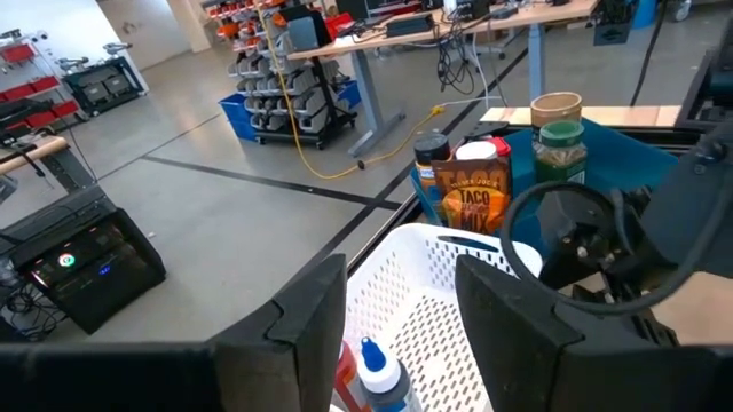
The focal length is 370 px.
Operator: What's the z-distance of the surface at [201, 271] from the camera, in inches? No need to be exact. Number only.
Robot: 81
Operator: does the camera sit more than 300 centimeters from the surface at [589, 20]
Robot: no
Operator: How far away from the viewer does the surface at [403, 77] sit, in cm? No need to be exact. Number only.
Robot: 398
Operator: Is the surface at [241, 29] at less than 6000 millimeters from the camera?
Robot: yes
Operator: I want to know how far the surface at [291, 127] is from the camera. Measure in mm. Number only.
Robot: 3133
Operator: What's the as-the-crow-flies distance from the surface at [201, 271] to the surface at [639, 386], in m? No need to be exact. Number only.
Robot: 2.26
